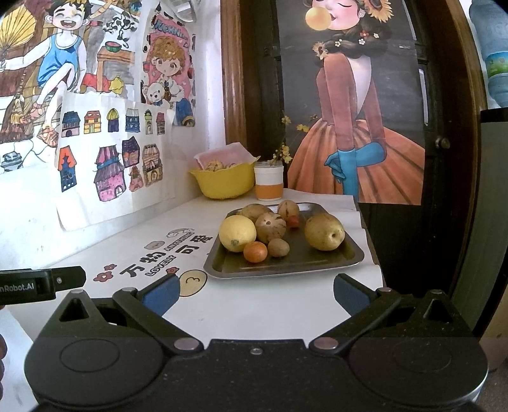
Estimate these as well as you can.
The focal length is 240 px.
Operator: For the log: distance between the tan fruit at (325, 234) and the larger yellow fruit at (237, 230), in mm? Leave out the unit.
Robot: 123
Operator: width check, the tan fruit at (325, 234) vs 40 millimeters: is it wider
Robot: yes
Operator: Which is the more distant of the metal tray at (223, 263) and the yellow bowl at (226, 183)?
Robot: yellow bowl
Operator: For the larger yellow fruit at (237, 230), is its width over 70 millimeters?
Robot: no
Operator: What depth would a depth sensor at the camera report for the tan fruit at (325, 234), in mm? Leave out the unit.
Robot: 307
